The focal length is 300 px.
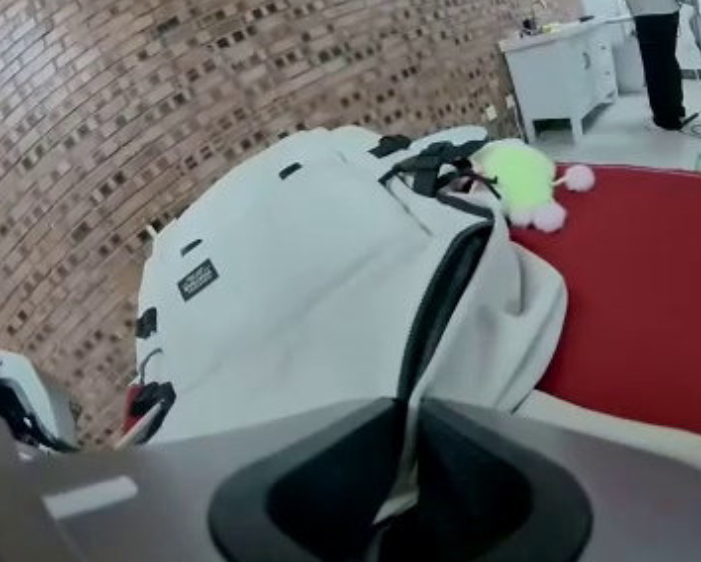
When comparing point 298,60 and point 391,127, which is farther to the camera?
point 391,127

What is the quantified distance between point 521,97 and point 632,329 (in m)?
2.325

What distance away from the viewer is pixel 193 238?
360mm

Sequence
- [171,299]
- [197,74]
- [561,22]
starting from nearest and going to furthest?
[171,299]
[197,74]
[561,22]

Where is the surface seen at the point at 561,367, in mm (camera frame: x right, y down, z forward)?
(127, 57, 153)

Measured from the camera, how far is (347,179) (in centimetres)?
29.9

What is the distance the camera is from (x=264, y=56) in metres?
1.097

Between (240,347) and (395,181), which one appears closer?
(240,347)

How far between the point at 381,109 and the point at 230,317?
1479mm

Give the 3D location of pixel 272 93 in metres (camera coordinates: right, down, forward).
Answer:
(-0.369, -0.800, 1.173)

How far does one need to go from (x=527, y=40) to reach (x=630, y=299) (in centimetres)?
218.3

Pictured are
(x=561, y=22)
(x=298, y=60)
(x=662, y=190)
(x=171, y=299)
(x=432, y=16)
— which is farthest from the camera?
(x=561, y=22)

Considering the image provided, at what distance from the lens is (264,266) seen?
0.277 m

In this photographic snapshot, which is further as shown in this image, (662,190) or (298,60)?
(298,60)

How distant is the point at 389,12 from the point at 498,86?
3.110 ft

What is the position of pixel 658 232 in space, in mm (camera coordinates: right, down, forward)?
(247, -35, 162)

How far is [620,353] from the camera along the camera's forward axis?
0.444 feet

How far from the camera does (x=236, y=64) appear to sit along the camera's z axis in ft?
3.506

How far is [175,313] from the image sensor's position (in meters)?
0.295

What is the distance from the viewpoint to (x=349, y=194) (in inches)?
11.07

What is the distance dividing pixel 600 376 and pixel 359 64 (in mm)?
1599

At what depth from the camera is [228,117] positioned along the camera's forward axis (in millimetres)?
1143

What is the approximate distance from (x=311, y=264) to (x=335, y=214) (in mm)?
56
